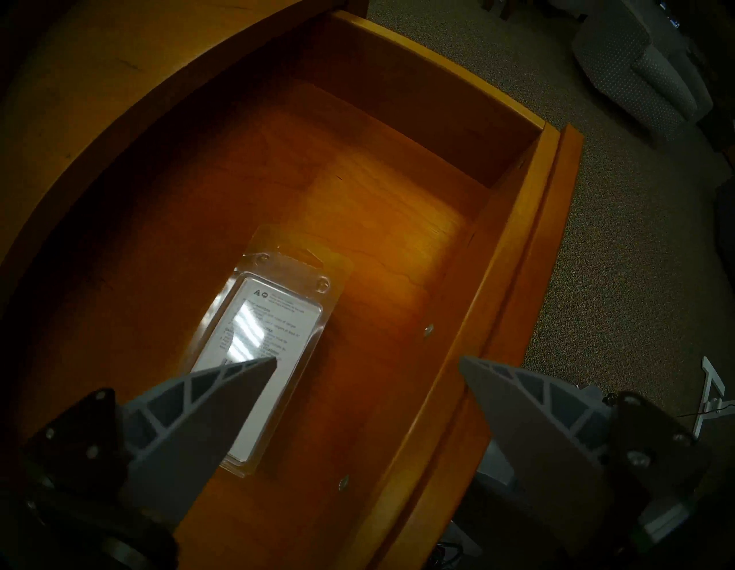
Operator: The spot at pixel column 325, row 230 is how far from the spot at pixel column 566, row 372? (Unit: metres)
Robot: approx. 0.90 m
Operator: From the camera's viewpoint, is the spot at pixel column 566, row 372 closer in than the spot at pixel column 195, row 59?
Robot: no
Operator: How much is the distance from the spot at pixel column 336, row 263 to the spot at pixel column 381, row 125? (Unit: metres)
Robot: approx. 0.15 m
